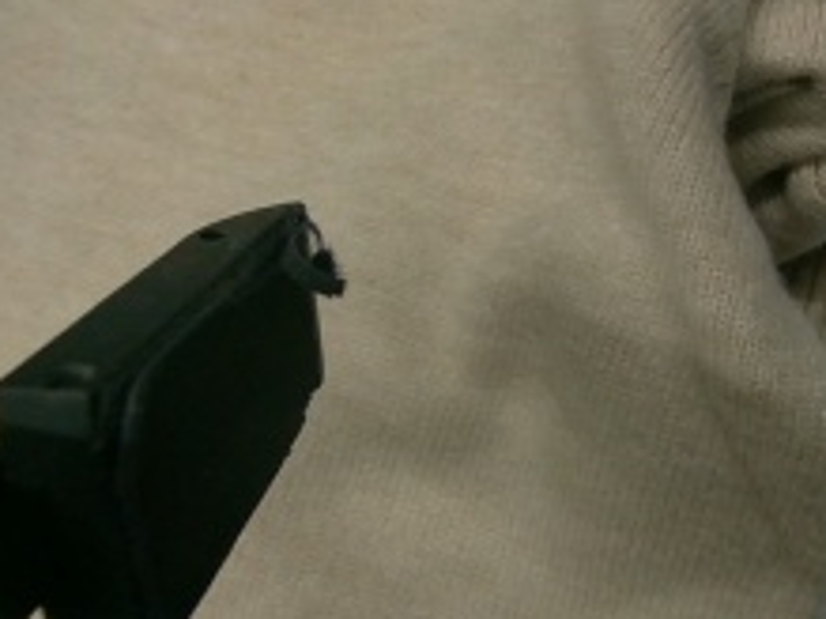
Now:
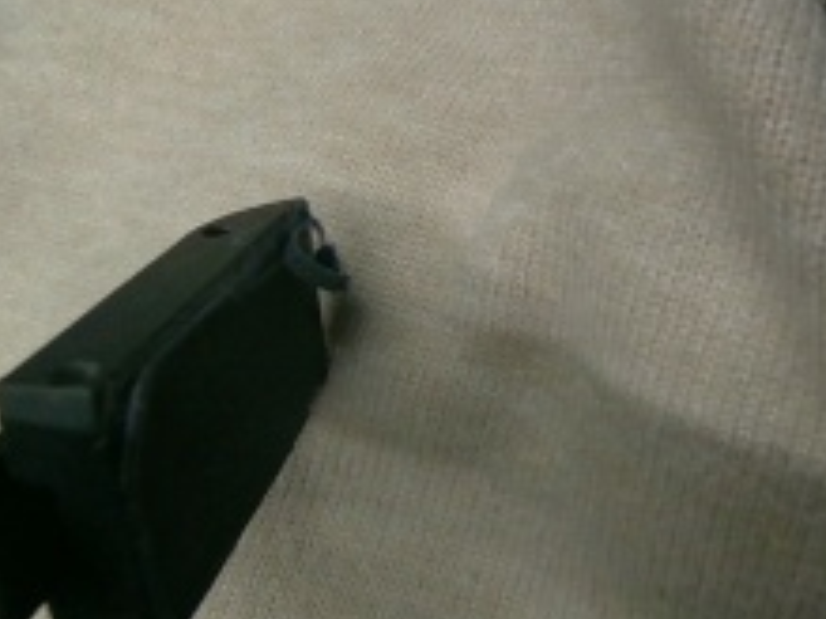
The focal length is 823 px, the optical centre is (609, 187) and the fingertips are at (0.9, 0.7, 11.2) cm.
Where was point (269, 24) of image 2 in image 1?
[304, 111]
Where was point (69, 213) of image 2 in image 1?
[136, 259]
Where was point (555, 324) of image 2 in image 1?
[531, 357]
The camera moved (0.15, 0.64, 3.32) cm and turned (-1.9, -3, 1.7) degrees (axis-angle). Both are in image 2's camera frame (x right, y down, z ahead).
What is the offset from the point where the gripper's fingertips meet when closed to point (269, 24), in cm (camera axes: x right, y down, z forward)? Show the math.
Same point in image 1: (304, 111)
Lens distortion: small
Corrected for the turn = (304, 111) rotated by (1.9, 3, -1.7) degrees = (349, 93)
Parallax in x = 349 - 269 = 80 px
Pixels from centre = 349 - 609 = -260 px
Depth = (focal length * move right - pixels from centre * move ahead) / parallax = (823 * 0.15 - (-260) * 3.32) / 80 = (123.45 - (-863.2)) / 80 = 986.65 / 80 = 12.3 cm
Right of the camera = (x - centre x) * depth / focal length = (269 - 609) * 12.3 / 823 = -5.1 cm
Down from the camera = (y - centre y) * depth / focal length = (24 - 187) * 12.3 / 823 = -2.4 cm
From the fingertips = (right, down, depth) - fingertips = (-5.1, -2.4, 12.3) - (0.9, 0.7, 11.2) = (-6.0, -3.1, 1.1) cm
Between the fingers? no
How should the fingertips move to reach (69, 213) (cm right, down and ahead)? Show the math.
Same point in image 1: (136, 259)
Lens distortion: small
Corrected for the turn = (136, 259) rotated by (1.9, 3, -1.7) degrees = (195, 243)
Parallax in x = 195 - 69 = 126 px
Pixels from centre = 195 - 609 = -414 px
Depth = (focal length * move right - pixels from centre * move ahead) / parallax = (823 * 0.15 - (-414) * 3.32) / 126 = (123.45 - (-1374.48)) / 126 = 1497.93 / 126 = 11.9 cm
Right of the camera = (x - centre x) * depth / focal length = (69 - 609) * 11.9 / 823 = -7.8 cm
Down from the camera = (y - centre y) * depth / focal length = (213 - 187) * 11.9 / 823 = 0.4 cm
From the fingertips = (right, down, depth) - fingertips = (-7.8, 0.4, 11.9) - (0.9, 0.7, 11.2) = (-8.7, -0.3, 0.7) cm
Between the fingers? no
